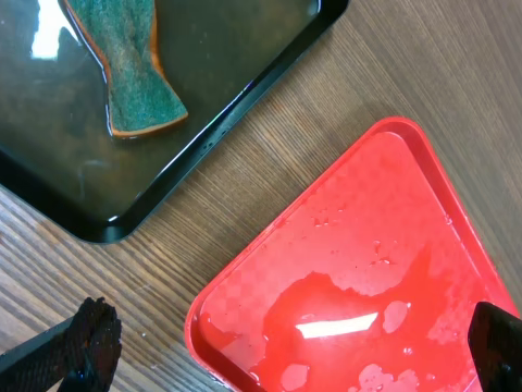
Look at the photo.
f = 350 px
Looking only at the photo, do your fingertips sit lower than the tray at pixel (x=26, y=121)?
Yes.
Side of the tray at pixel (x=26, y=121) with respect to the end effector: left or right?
Left.
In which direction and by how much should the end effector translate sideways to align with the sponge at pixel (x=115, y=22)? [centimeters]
Left: 10.8 centimeters.
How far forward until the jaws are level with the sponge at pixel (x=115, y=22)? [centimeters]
16.7 centimeters.
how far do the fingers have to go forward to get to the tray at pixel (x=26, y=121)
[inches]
6.1 inches.
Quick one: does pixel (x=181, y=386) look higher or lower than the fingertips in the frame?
Lower.
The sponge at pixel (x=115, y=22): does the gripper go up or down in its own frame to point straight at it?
Up.
